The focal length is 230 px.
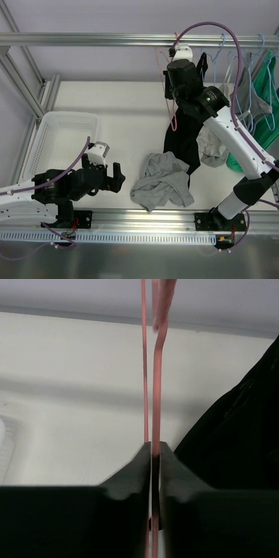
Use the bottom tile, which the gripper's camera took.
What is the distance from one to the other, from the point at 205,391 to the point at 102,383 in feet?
0.821

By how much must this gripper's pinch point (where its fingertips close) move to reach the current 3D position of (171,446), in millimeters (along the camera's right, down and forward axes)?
(62, 42, 354)

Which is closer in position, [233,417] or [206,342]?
[233,417]

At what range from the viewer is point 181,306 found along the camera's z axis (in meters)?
0.549

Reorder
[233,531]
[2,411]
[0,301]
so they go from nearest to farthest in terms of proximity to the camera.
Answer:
[233,531]
[2,411]
[0,301]

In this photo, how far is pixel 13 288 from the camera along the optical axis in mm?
589

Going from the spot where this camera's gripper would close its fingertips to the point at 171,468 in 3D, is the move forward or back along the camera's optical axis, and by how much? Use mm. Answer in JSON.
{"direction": "back", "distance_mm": 52}

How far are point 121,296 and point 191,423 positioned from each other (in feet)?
1.148

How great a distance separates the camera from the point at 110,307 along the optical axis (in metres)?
0.592

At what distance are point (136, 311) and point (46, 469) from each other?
44.3cm

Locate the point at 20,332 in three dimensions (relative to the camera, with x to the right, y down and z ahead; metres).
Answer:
(-0.313, -0.225, 0.619)

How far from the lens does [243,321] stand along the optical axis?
0.557 meters

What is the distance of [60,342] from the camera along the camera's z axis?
601 millimetres

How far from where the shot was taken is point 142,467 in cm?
10.2

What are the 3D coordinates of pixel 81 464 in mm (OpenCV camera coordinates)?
(-127, 100, 508)

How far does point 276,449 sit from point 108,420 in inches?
14.44

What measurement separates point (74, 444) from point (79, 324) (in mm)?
322

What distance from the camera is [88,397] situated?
551 mm

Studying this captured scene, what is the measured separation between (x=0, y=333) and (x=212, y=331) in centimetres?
55.5

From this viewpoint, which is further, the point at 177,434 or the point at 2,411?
the point at 2,411

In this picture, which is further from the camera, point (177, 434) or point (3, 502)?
point (177, 434)

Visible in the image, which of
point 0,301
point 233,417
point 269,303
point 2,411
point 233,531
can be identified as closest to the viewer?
point 233,531

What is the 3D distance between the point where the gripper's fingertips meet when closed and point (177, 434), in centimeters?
36.9

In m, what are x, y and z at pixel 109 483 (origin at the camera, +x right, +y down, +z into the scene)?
(-0.011, 0.023, 0.082)

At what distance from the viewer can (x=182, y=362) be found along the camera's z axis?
0.560 metres

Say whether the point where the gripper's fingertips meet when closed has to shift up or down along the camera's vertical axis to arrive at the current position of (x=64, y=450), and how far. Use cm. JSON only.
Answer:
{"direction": "down", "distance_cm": 5.3}

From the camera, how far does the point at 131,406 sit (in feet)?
1.762
